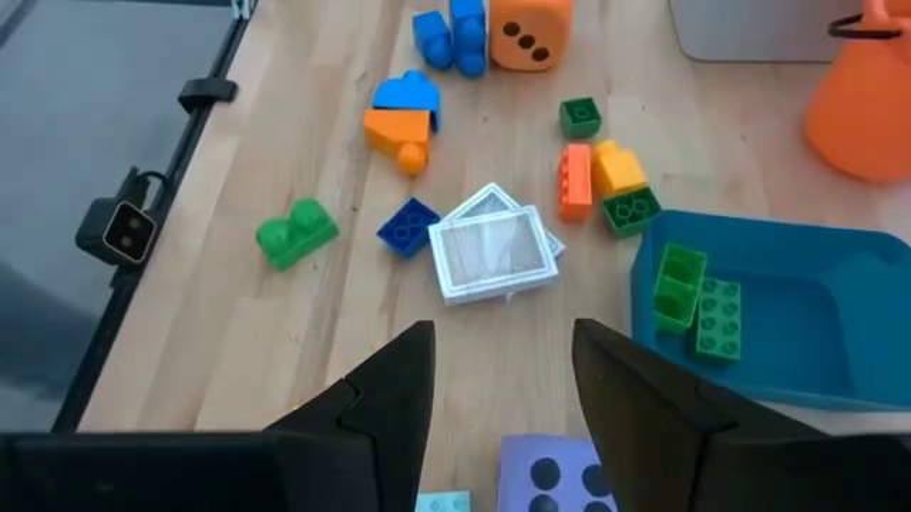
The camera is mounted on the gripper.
Input: Suppose the picture is mirrored left-to-right. Is the purple die at (548, 474) then to the right or left of the bright green brick at (296, 232)?
Output: Left.
Input: Suppose the picture is spun 180°: on which side of the purple die at (548, 474) does the bright green brick at (296, 232) land, left or right?
Output: Right.
Input: Which edge of the photo, left or right, is the teal tray at (840, 307) nearer to?
Output: Right.
Input: If this image loads line by line from the top down, which of the orange die at (530, 33) or the dark blue brick at (409, 225) appears on screen first?
Output: The orange die.
